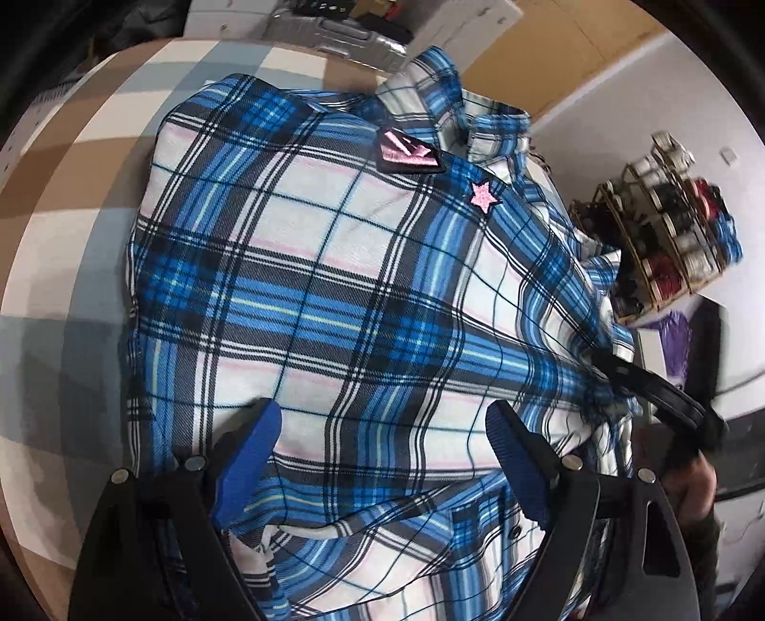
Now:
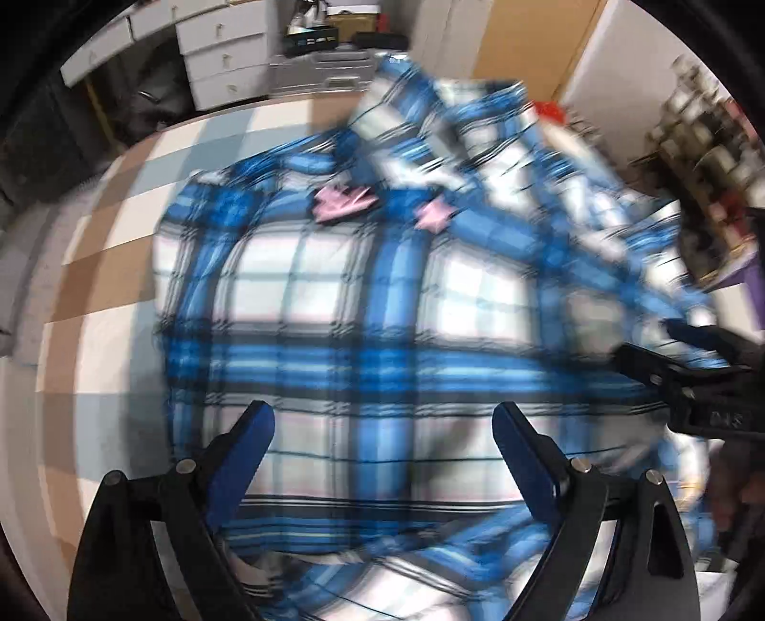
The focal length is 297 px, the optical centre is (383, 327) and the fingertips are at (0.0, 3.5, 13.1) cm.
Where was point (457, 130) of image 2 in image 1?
[467, 134]
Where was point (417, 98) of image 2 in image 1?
[444, 94]
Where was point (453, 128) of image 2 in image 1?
[459, 131]
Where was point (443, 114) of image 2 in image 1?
[456, 117]
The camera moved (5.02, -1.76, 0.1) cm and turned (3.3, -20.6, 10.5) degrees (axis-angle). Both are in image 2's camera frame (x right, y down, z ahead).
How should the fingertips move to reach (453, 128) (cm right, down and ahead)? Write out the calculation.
In image 1: (459, 131)
Lens distortion: significant, but it mostly cancels in the depth
With the camera's turn undone = (459, 131) rotated by (-3.3, 20.6, -10.5) degrees = (540, 106)
Shift in x = 540 - 453 = 87 px
Pixels from centre = 540 - 383 = 157 px
Depth = (focal length * move right - pixels from centre * move ahead) / shift = (297 * 5.02 - 157 * 0.1) / 87 = (1490.94 - 15.7) / 87 = 1475.24 / 87 = 17.0 cm
Right of the camera ~ 4.8 cm
Down from the camera ~ -14.0 cm
From the fingertips = (right, down, depth) - fingertips = (4.8, -14.0, 17.0) - (0.0, 3.5, 13.1) = (4.8, -17.5, 3.9) cm
Would closing now pinch that exact spot? no
